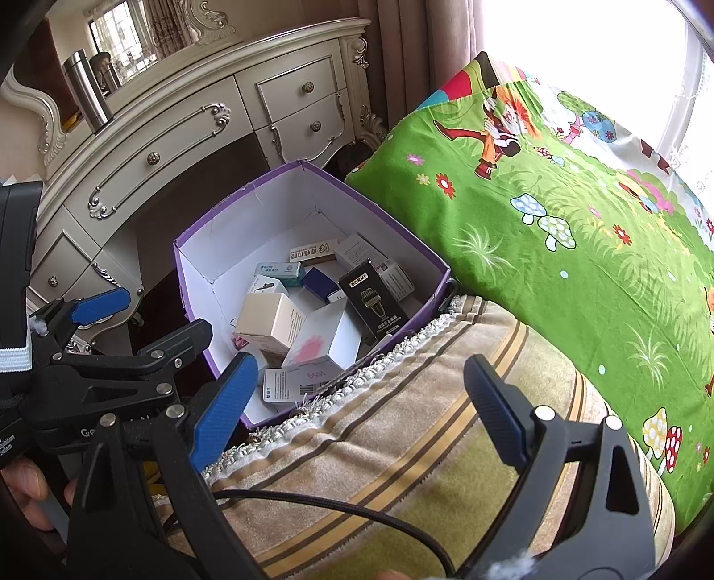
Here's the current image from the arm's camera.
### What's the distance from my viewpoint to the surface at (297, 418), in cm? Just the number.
15

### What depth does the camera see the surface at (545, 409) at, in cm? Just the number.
7

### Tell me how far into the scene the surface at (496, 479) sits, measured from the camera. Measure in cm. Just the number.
9

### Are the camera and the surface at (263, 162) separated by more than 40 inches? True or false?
false

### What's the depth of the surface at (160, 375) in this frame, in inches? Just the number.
3

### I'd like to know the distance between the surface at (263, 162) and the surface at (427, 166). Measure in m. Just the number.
0.45

